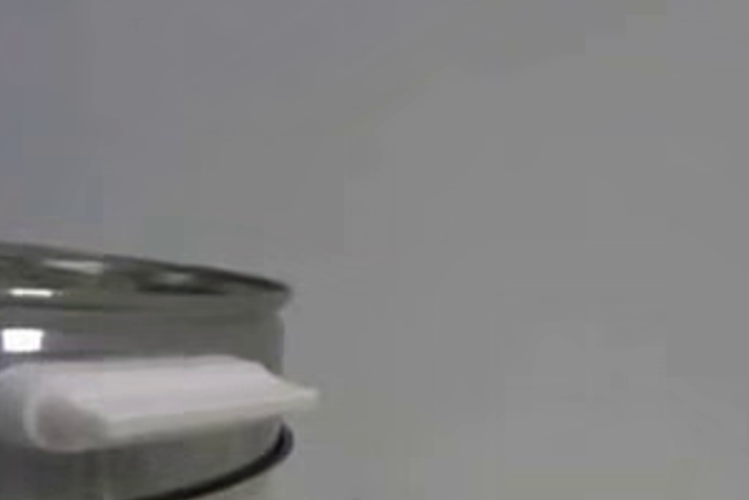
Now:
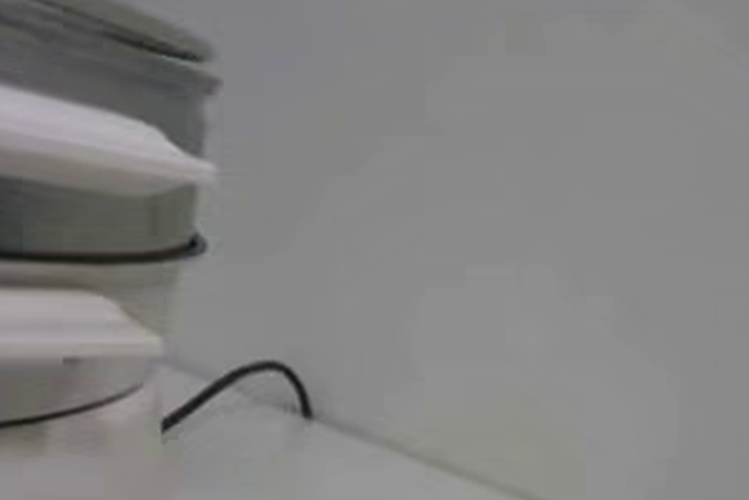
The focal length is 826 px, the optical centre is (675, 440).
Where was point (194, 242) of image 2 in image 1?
[283, 436]
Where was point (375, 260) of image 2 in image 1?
[426, 395]
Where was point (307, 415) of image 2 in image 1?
out of view
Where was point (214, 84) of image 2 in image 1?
[286, 294]
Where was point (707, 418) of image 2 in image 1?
out of view
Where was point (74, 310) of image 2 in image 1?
out of view
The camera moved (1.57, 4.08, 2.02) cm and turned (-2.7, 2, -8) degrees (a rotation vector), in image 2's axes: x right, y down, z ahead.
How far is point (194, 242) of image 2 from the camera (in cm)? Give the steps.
Match in image 1: (283, 436)
Lens distortion: small
Without the rotation = (283, 436) rotated by (2.7, -2, 8) degrees = (253, 339)
Parallax in y = 339 − 242 = 97 px
Pixels from centre = 339 − 440 = -101 px
Depth = (focal length × move down − pixels from centre × move ahead) ÷ parallax = (826 × 4.08 − (-101) × 2.02) ÷ 97 = (3370.08 − (-204.02)) ÷ 97 = 3574.1 ÷ 97 = 36.8 cm
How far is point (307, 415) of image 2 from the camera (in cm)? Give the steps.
Match in image 1: out of view, so can't triangulate
Depth ≈ 64.4 cm
